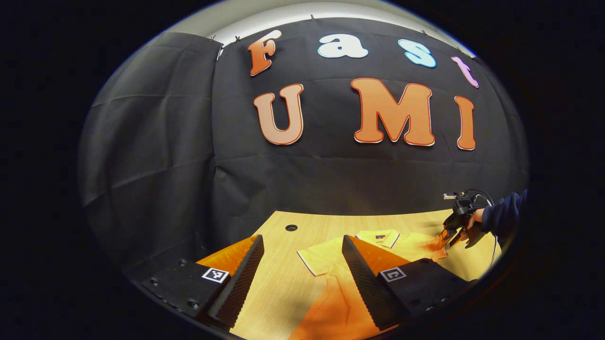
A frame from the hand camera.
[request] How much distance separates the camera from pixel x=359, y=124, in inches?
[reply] About 20.9 in.
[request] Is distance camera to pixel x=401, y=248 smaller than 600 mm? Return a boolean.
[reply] True
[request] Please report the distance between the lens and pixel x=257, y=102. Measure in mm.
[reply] About 607 mm.
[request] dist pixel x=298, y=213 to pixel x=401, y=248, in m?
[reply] About 0.502 m.
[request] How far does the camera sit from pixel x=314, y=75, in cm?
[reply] About 50.6 cm.
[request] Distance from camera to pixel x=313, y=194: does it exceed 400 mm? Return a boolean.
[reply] True
